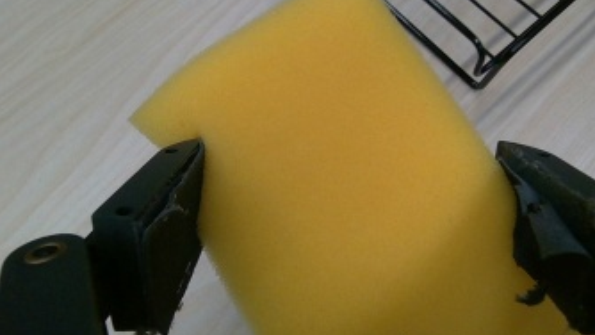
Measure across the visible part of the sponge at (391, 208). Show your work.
Actual size: about 7.5 cm
Edges: (237, 305), (487, 149)
Size in the image = sqrt((487 - 237)^2 + (305 - 149)^2) = 295 px
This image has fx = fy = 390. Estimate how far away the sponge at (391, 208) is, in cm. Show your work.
Distance = focal length * actual size / size in the image = 390 * 7.5 / 295 = 9.9 cm
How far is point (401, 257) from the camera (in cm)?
9.0
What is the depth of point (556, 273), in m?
0.072
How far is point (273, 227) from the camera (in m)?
0.094
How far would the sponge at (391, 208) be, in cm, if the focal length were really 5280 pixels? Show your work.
Distance = focal length * actual size / size in the image = 5280 * 7.5 / 295 = 134.2 cm
